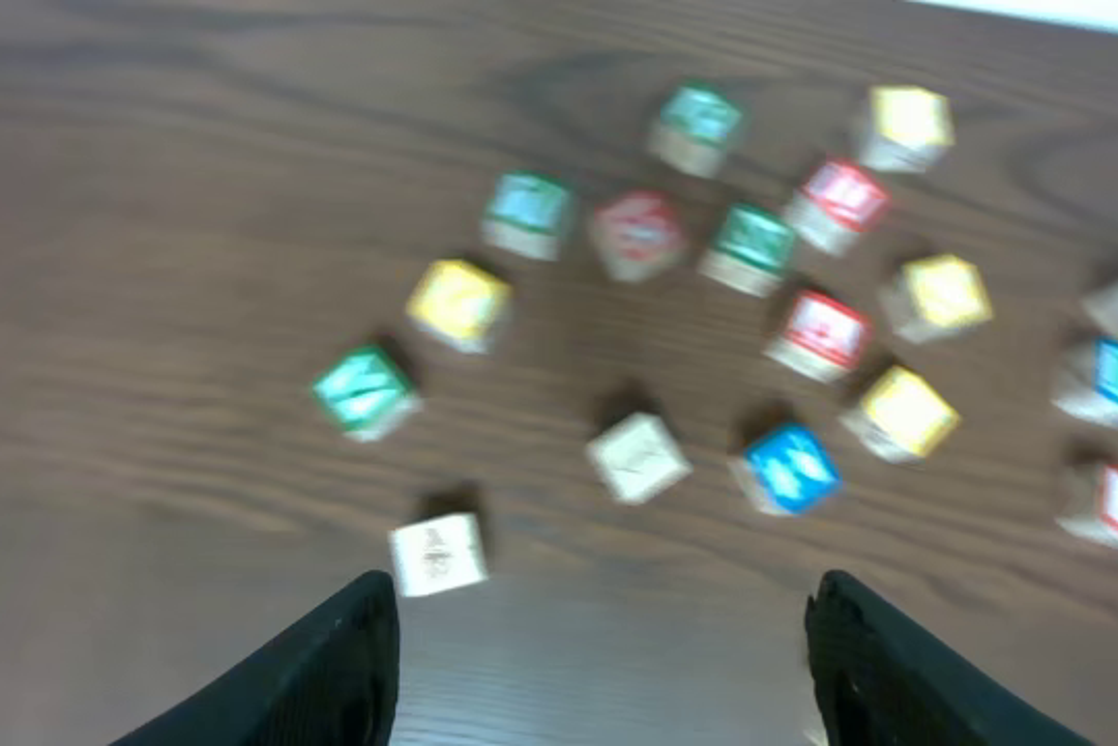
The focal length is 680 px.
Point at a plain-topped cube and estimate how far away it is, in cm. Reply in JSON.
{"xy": [748, 255], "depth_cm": 32.9}
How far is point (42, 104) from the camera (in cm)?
35.6
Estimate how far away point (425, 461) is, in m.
0.33
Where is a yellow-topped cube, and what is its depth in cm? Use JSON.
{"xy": [458, 301], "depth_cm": 31.3}
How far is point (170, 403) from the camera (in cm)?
32.4
